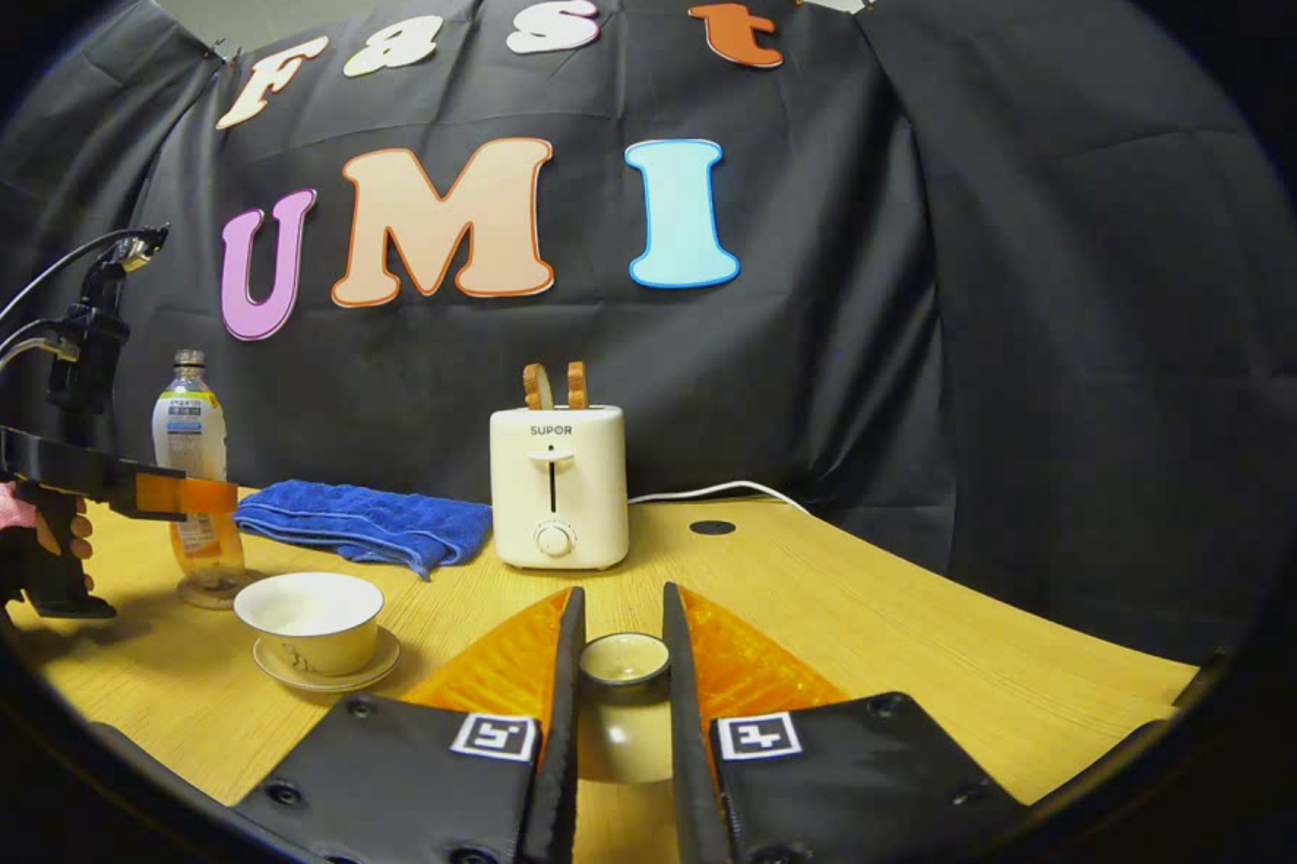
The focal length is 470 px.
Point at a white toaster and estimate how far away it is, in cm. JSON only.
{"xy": [557, 486], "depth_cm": 41.6}
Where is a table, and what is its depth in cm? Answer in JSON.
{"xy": [936, 641], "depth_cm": 21.8}
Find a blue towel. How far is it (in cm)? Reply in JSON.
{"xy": [361, 522], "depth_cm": 44.0}
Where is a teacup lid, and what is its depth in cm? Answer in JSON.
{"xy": [625, 660], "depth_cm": 11.0}
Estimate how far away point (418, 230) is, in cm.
70.8
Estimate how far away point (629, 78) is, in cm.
76.2
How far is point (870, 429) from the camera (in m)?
0.670
